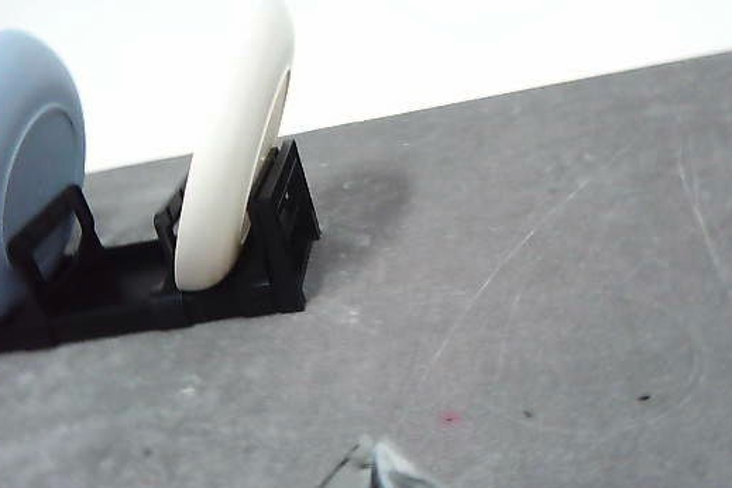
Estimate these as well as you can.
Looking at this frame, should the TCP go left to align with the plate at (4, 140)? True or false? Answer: true
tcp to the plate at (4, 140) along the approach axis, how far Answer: Looks like 26.6 cm.
